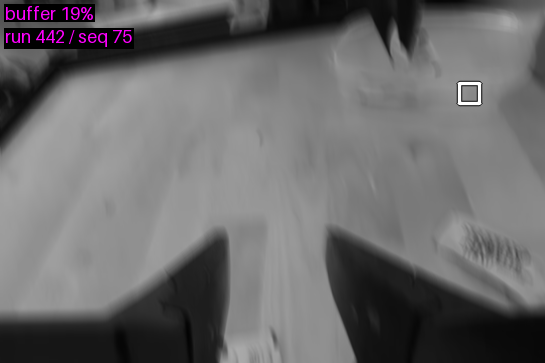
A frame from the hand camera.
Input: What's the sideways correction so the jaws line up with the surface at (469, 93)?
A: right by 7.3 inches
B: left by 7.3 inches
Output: A
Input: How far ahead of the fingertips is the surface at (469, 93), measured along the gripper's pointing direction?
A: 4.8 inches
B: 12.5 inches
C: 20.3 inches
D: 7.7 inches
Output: D
